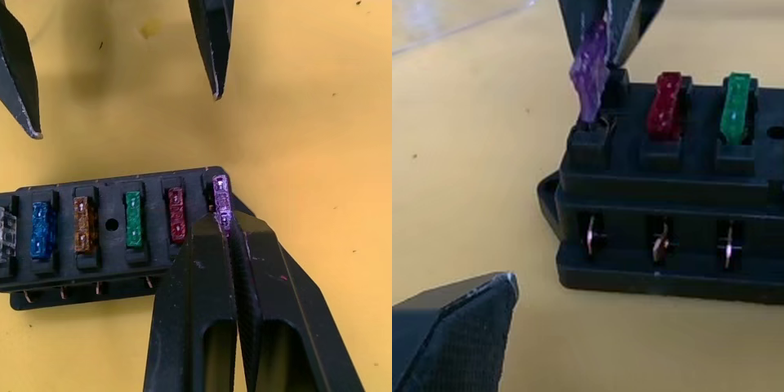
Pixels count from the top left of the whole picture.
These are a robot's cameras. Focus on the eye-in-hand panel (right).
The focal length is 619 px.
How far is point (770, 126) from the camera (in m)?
0.138
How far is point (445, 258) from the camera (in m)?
0.152
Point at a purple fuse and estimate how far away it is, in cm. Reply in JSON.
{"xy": [591, 71], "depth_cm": 12.9}
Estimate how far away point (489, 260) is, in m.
0.151
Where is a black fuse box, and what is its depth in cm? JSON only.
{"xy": [776, 206], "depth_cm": 13.0}
